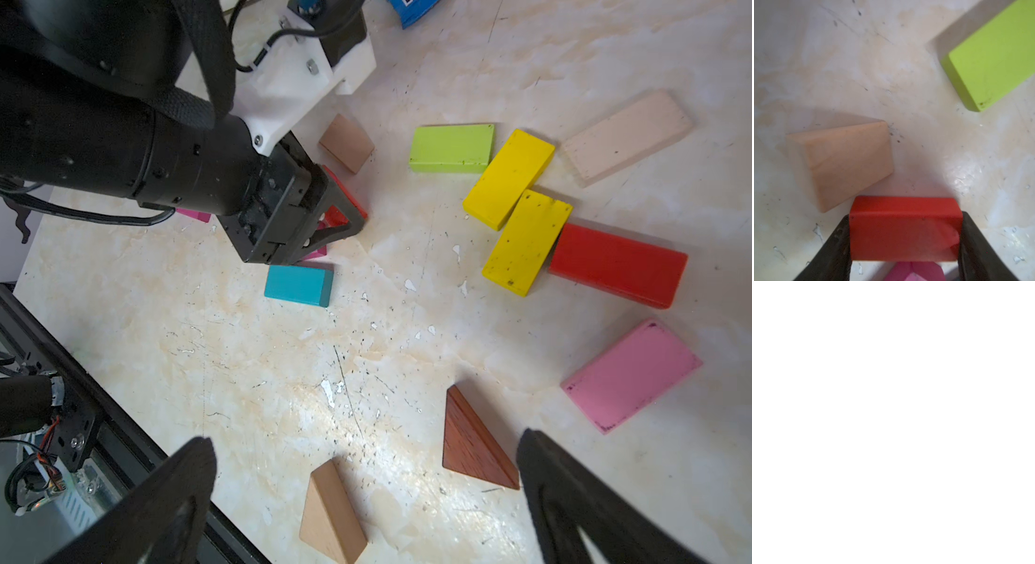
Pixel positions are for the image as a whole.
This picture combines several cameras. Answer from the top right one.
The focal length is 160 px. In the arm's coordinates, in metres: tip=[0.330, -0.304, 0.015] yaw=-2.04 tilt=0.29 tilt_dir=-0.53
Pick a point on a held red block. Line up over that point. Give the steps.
Held red block: at (903, 231)
Where the gripper would land: (901, 223)
Error right in the image ~ 0.001 m
Error up in the image ~ 0.005 m (as if seen from straight overhead; perspective puts the point's pixel below the landing spot)
Image right, in the arm's axes = (cos(yaw), sin(yaw)) = (cos(-2.04), sin(-2.04)) = (-0.452, -0.892)
Image up, in the arm's axes = (-sin(yaw), cos(yaw)) = (0.892, -0.452)
Move = error right * image right + error up * image up = 0.001 * (-0.452, -0.892) + 0.005 * (0.892, -0.452) = (0.004, -0.003) m
New position = tip + move = (0.330, -0.304) + (0.004, -0.003) = (0.334, -0.307) m
Length of the move = sqrt(0.004**2 + (-0.003)**2) = 0.005 m
Lined up before the move (within 0.02 m)? 0.005 < 0.02, so yes
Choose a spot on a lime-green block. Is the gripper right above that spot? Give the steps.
Lime-green block: at (1021, 50)
Where the gripper would land: (901, 223)
Error right in the image ~ 0.052 m
Error up in the image ~ 0.088 m
Image right, in the arm's axes = (cos(yaw), sin(yaw)) = (cos(-2.04), sin(-2.04)) = (-0.452, -0.892)
Image up, in the arm's axes = (-sin(yaw), cos(yaw)) = (0.892, -0.452)
Move = error right * image right + error up * image up = 0.052 * (-0.452, -0.892) + 0.088 * (0.892, -0.452) = (0.055, -0.086) m
New position = tip + move = (0.330, -0.304) + (0.055, -0.086) = (0.385, -0.390) m
Length of the move = sqrt(0.055**2 + (-0.086)**2) = 0.102 m
Lined up (within 0.02 m)? 0.102 >= 0.02, so no
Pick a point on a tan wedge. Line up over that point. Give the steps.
Tan wedge: at (843, 163)
Where the gripper would land: (901, 223)
Error right in the image ~ -0.026 m
Error up in the image ~ 0.043 m
Image right, in the arm's axes = (cos(yaw), sin(yaw)) = (cos(-2.04), sin(-2.04)) = (-0.452, -0.892)
Image up, in the arm's axes = (-sin(yaw), cos(yaw)) = (0.892, -0.452)
Move = error right * image right + error up * image up = -0.026 * (-0.452, -0.892) + 0.043 * (0.892, -0.452) = (0.050, 0.004) m
New position = tip + move = (0.330, -0.304) + (0.050, 0.004) = (0.380, -0.300) m
Length of the move = sqrt(0.050**2 + 0.004**2) = 0.050 m
Lined up before the move (within 0.02 m)? 0.050 >= 0.02, so no
